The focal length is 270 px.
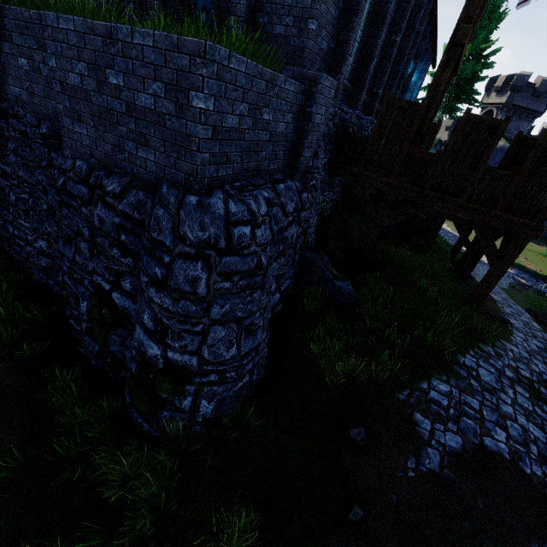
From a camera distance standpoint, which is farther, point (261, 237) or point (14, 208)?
point (14, 208)

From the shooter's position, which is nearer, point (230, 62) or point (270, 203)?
point (230, 62)

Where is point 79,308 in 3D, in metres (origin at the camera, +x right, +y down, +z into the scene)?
(-4.47, 0.82, 6.32)

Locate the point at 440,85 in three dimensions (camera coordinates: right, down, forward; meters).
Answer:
(4.52, -5.08, 7.41)

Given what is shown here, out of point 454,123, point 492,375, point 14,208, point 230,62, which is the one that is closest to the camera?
point 230,62

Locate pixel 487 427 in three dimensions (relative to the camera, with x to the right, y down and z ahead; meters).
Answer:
(4.19, 3.02, 5.36)

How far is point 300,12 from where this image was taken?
6.70 metres

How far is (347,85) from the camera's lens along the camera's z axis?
31.8 ft

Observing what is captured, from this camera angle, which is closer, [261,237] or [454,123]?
[261,237]

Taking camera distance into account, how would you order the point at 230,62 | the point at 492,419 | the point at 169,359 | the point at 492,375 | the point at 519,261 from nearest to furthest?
the point at 230,62, the point at 169,359, the point at 492,419, the point at 492,375, the point at 519,261

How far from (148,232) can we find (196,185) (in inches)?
44.9

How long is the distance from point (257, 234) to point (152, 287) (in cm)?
195

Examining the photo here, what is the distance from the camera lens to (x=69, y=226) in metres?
5.92

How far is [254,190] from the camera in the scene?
5.30 meters

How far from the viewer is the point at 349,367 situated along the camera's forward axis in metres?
5.89

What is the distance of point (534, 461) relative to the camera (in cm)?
504

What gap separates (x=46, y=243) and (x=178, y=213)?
183 inches

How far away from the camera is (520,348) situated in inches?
308

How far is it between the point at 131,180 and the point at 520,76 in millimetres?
50901

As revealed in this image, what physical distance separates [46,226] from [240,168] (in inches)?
195

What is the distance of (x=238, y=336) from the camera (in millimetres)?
4805

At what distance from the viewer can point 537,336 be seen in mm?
9195

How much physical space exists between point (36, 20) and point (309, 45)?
221 inches
